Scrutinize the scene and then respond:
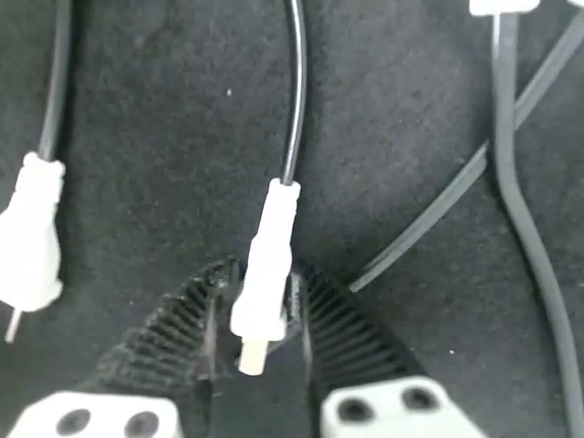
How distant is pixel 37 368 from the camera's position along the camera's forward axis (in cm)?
14.0

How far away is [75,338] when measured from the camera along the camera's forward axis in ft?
0.440

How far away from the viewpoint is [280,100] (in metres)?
0.102

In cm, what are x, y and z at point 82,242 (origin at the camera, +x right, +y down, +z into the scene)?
(-5.9, 0.9, 12.0)

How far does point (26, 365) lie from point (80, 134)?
0.282 ft

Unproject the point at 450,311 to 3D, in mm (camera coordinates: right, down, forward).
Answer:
(49, 29, 124)

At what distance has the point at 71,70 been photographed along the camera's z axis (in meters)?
0.101

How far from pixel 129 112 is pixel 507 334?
4.92 inches

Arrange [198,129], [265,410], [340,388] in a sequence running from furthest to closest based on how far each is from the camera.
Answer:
[265,410]
[198,129]
[340,388]

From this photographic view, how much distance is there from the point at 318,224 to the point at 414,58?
0.048 metres

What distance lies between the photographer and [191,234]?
118 mm

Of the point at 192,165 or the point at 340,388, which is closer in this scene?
the point at 340,388

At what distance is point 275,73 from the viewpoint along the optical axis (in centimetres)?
9.9

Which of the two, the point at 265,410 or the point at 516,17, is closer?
the point at 516,17

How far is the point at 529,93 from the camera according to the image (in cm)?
9.8

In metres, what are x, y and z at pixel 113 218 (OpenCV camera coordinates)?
(-0.049, 0.002, 0.117)

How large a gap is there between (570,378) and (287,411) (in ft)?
0.300

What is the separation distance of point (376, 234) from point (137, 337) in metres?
0.066

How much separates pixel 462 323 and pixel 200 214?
84 mm

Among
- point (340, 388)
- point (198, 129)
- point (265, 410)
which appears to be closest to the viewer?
point (340, 388)

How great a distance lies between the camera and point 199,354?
0.090 meters

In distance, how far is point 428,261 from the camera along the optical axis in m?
0.117

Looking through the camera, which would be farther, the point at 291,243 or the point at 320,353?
the point at 291,243
